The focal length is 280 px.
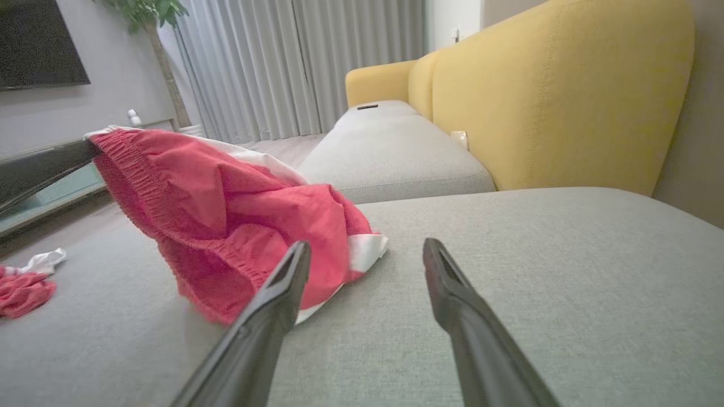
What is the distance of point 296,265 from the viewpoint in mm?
95

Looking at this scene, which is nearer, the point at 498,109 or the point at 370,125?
the point at 498,109

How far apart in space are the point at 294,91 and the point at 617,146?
376.3cm

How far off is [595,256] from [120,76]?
3819 millimetres

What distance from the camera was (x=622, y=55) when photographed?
468 millimetres

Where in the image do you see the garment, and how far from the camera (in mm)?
[226, 215], 240 mm

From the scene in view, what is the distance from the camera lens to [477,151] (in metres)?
0.837

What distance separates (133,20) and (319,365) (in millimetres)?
3965

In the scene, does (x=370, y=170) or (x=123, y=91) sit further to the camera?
(x=123, y=91)

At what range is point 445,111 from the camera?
124.8cm

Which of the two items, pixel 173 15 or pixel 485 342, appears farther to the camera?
pixel 173 15

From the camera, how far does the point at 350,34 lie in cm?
332.5

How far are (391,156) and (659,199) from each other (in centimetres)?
62.0

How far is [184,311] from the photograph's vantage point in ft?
0.899

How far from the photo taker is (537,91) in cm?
53.0

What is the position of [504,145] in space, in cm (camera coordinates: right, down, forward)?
(33.5, -19.0, 65.4)

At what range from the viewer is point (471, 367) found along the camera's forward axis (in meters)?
0.064

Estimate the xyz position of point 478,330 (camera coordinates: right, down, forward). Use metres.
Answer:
(0.028, 0.025, 0.067)
